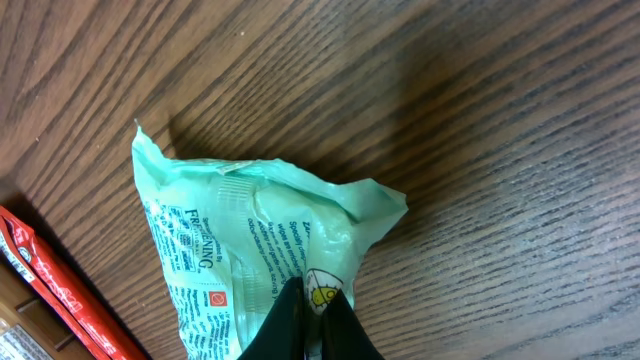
> How far forward until the jaws are level with the green packet?
0.6 cm from the fingertips.
> The green packet right of the gripper? Reply YES or NO.
NO
> How far do you have to raise or lower the gripper, in its own frame, to point straight at the green packet?
It's 2.1 cm up.
